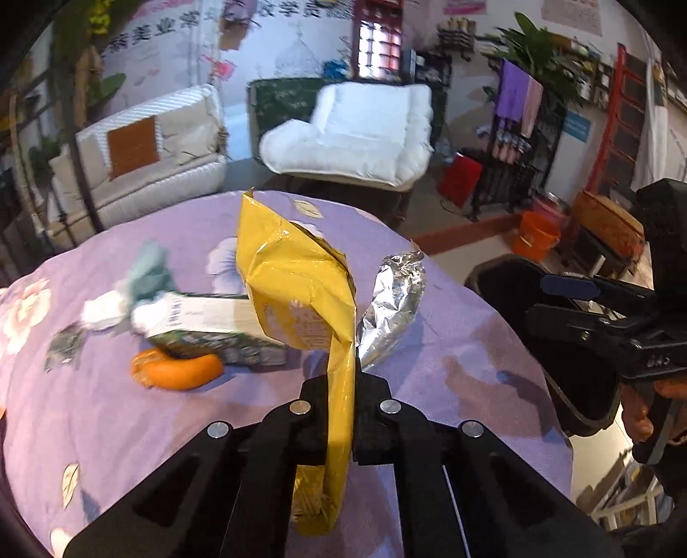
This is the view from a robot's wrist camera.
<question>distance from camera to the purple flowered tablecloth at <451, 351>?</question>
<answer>197 mm</answer>
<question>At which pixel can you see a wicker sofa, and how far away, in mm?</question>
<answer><168, 189>, 959 mm</answer>
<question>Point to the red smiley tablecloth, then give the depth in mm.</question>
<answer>No red smiley tablecloth visible</answer>
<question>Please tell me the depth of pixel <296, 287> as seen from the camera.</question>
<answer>104 mm</answer>
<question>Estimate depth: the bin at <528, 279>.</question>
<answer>388 mm</answer>
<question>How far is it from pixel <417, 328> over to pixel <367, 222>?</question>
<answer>172 mm</answer>
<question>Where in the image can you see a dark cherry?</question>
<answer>Not in view</answer>
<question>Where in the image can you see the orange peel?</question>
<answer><176, 373></answer>
